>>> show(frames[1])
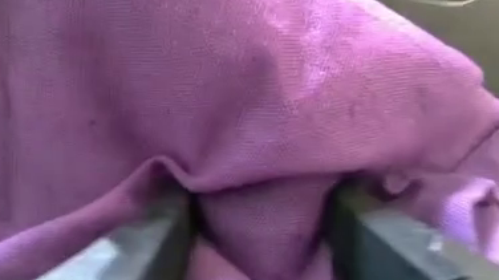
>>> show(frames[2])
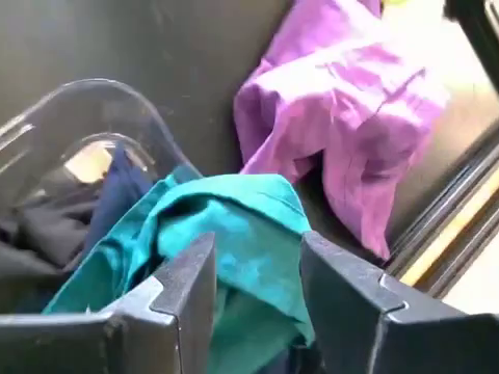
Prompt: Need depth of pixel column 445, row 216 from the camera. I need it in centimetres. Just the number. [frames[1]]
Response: 8.8

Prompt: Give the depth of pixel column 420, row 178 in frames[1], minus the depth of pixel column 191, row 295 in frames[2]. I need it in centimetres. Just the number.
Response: 2.6

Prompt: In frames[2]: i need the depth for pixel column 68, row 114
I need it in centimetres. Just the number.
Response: 23.9

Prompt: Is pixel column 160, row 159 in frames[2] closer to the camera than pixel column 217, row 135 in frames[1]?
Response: Nope.

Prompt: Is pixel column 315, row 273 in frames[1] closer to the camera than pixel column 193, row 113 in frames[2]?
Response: Yep.

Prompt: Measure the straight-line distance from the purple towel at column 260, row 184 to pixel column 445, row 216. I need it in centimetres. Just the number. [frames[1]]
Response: 3.7

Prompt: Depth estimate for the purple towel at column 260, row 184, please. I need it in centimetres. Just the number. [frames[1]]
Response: 8.9

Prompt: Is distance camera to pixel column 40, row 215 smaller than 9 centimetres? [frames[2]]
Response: Nope.

